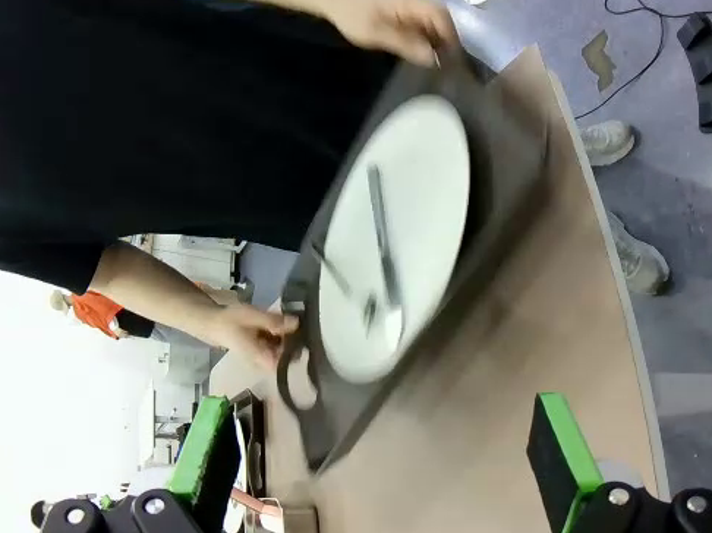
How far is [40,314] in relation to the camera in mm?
4494

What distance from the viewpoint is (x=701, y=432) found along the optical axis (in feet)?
3.164

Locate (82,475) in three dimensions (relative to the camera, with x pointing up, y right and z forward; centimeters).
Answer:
(-188.6, -252.6, 416.4)

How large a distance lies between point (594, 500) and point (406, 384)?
1.513ft

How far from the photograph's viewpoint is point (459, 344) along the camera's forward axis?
0.475 metres

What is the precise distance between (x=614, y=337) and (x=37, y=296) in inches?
210.01

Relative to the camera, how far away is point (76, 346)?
15.108ft

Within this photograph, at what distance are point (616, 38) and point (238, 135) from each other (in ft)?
4.240

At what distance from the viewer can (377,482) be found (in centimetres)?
55.8

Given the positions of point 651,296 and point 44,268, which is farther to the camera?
point 651,296

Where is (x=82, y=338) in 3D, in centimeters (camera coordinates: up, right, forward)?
(-69.4, -265.7, 466.5)

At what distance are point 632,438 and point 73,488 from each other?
5.035m

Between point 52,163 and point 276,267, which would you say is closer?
point 52,163

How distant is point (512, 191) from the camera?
41.3 cm

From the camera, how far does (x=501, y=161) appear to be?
427 millimetres

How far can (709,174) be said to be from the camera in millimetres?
1057

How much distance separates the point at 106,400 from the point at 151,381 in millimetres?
517

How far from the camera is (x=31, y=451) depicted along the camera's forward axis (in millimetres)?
3966

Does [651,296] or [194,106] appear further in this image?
[651,296]

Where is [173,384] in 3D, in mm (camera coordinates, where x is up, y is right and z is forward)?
(-1173, -1840, 5042)

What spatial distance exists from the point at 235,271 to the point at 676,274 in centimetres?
409.9

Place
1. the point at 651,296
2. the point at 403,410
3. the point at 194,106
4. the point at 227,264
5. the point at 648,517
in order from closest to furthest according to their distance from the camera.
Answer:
the point at 648,517 < the point at 403,410 < the point at 194,106 < the point at 651,296 < the point at 227,264

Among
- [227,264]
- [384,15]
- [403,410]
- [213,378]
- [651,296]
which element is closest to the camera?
[384,15]
